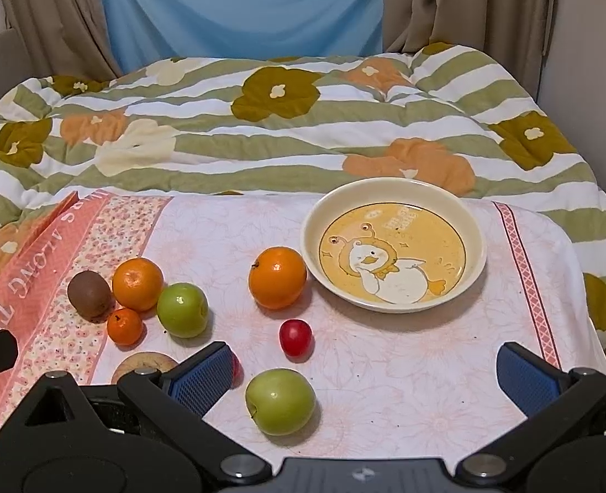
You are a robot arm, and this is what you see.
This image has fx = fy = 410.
measured distance point 256,49 to the cream plate @ 475,229: 142cm
farther object (point 546,314 | the cream plate @ 475,229): The cream plate @ 475,229
nearer the camera, point 27,92 or point 401,197: Point 401,197
